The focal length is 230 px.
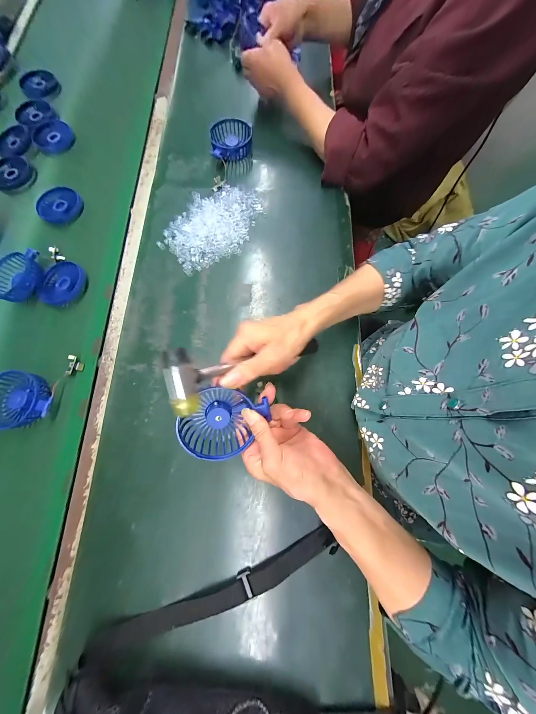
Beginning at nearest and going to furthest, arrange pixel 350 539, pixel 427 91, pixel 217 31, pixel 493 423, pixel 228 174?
pixel 493 423 → pixel 350 539 → pixel 427 91 → pixel 228 174 → pixel 217 31

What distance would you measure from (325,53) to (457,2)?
0.405m

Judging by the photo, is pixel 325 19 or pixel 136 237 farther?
pixel 325 19

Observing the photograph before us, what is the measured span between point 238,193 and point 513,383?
0.514 m

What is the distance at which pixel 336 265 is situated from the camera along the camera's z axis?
0.428 meters

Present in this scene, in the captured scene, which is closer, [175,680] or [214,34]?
[175,680]

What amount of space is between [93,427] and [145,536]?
178mm

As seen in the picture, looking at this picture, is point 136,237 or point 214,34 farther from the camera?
point 214,34

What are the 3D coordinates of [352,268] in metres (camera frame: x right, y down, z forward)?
(0.159, -0.165, 0.425)

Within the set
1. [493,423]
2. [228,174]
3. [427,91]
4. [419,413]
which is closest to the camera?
[493,423]

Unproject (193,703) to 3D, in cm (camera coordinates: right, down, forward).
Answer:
(-8.3, 38.4, 25.1)

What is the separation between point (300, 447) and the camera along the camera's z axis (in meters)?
0.244

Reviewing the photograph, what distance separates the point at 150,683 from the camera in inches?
10.07

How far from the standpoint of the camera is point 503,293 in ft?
0.659

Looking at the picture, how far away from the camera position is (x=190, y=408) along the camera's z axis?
0.200 metres

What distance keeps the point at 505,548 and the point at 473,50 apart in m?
0.565

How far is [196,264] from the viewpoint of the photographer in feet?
1.383

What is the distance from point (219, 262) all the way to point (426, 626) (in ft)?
1.774

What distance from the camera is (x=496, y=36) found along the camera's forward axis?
28.5 centimetres

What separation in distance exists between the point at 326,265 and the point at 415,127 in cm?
24.2

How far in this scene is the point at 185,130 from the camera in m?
0.565

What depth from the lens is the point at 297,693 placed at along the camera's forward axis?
0.273 metres

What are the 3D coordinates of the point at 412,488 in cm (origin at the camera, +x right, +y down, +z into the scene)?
(16.0, 14.6, 25.1)
